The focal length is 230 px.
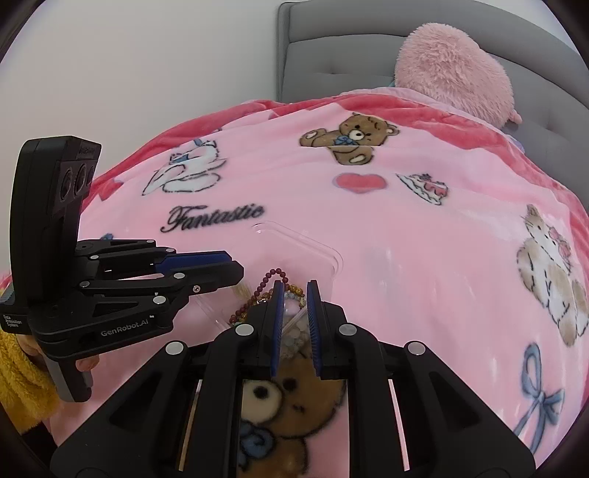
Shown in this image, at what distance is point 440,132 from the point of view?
0.407m

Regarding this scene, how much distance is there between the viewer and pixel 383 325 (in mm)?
180

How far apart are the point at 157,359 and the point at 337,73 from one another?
3.295 ft

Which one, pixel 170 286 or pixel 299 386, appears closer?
pixel 170 286

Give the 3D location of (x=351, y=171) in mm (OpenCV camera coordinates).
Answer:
(101, -105, 369)

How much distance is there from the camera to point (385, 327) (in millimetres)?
178

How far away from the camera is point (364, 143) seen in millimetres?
448

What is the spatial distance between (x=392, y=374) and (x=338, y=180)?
318 millimetres

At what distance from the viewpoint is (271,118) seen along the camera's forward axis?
0.642 meters

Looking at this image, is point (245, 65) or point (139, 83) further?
point (245, 65)

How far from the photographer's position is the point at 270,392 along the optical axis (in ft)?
0.484

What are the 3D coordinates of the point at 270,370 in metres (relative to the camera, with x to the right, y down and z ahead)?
(-0.008, 0.047, 0.066)

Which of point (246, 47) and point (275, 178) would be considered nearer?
point (275, 178)

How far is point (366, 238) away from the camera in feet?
0.844

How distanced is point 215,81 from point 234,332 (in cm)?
103.7

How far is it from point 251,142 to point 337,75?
0.571 meters

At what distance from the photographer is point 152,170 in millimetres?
472
